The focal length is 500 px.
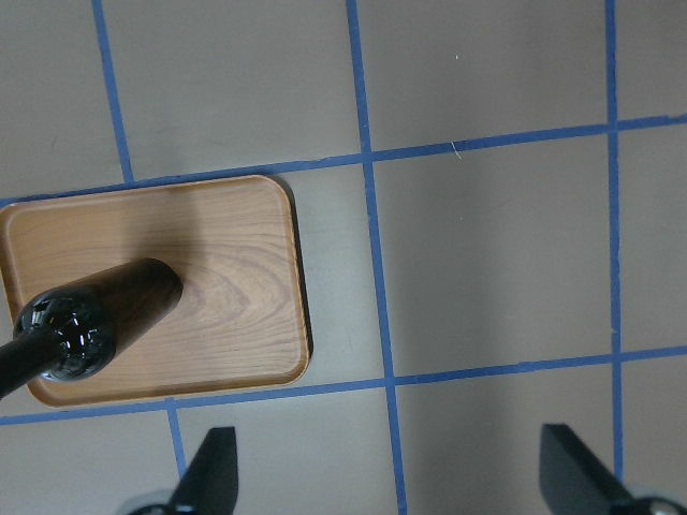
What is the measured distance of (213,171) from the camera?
502 millimetres

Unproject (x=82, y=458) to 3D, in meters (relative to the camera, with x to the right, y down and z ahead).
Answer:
(-0.298, 0.225, 0.560)

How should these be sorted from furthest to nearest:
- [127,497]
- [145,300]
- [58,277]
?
[127,497] > [58,277] > [145,300]

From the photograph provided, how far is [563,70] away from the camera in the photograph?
0.479 meters

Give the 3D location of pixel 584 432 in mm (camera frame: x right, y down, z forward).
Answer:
(260, 190, 544)

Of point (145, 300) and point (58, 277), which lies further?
point (58, 277)

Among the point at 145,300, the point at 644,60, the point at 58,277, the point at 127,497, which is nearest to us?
the point at 145,300

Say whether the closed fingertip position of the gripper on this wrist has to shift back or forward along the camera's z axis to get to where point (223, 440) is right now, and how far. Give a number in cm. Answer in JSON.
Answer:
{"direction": "back", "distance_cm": 2.4}

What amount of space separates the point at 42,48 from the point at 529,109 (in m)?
0.480

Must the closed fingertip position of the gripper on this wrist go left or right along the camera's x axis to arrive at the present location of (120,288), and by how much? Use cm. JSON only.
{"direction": "left", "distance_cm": 19.8}

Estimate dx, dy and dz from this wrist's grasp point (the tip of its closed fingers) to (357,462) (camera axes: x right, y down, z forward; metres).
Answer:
(0.000, 0.169, 0.395)

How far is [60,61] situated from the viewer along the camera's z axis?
486mm

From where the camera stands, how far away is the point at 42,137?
49.9 cm

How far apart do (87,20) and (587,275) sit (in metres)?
0.558

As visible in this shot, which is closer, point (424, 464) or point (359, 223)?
point (359, 223)

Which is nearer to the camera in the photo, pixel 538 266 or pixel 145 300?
pixel 145 300

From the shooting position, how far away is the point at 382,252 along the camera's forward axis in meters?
0.513

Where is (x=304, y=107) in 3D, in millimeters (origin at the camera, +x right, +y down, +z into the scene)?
(-42, -149, 490)

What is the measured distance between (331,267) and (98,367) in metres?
0.236

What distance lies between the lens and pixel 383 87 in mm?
485

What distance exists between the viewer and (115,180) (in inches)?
19.90

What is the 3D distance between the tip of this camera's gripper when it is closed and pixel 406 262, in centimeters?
36.2

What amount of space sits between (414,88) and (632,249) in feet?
0.904

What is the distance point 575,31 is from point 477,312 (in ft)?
0.949

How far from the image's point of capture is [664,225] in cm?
50.3

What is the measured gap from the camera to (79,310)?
357mm

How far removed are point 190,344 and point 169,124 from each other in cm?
22.9
